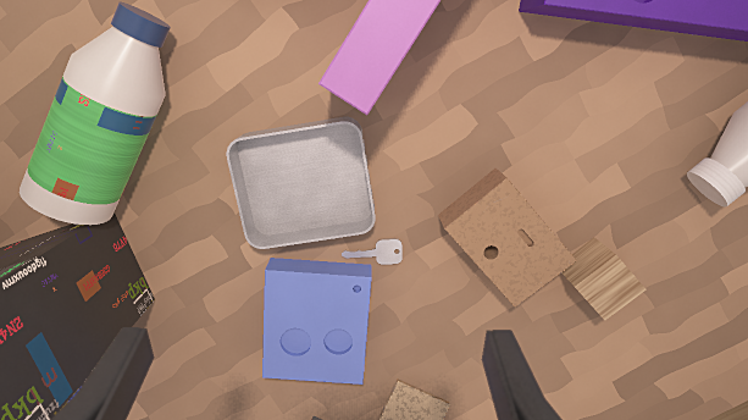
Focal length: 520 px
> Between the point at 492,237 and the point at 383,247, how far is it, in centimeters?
7.6 cm.
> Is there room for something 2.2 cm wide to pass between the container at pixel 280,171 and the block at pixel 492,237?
Yes.
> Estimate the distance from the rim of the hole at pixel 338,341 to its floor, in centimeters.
0.4 cm.
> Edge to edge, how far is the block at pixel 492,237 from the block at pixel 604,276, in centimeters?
1.1 cm.
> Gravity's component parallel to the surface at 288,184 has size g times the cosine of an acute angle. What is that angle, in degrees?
90 deg.
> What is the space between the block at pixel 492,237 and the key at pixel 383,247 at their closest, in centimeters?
3.2 cm.
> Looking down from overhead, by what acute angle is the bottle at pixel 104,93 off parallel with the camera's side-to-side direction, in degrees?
61 deg.
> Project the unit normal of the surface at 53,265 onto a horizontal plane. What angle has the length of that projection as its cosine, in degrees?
0 deg.
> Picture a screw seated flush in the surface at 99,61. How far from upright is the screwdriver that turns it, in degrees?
31 deg.
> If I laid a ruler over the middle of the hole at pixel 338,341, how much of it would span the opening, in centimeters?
2.0 cm.
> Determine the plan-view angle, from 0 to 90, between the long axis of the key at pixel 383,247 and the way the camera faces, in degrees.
90 deg.
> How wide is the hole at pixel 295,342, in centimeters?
2.2 cm.
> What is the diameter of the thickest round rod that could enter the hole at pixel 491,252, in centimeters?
1.0 cm.
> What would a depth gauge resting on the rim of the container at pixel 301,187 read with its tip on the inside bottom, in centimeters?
2.3 cm.
